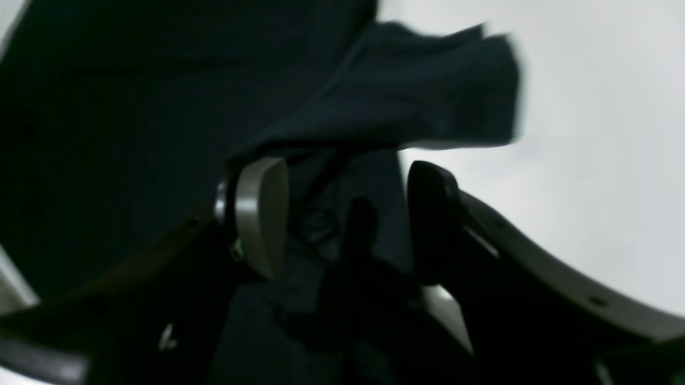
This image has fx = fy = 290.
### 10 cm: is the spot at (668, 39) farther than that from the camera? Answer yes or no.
yes

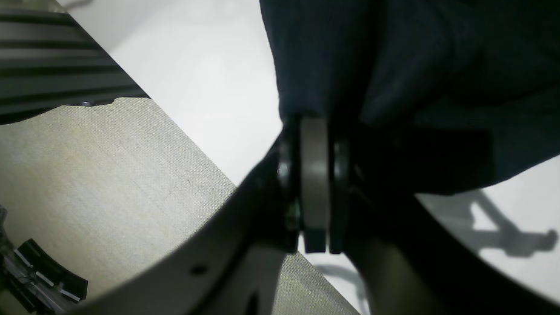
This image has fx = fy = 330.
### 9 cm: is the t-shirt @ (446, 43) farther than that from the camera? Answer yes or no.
yes

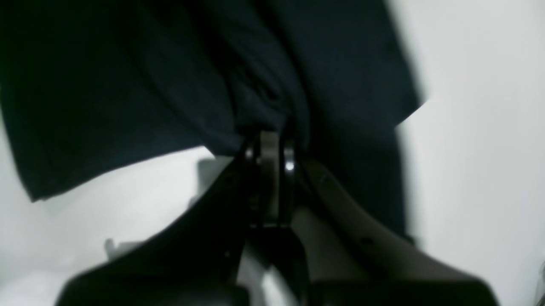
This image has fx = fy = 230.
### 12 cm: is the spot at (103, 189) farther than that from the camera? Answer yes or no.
yes

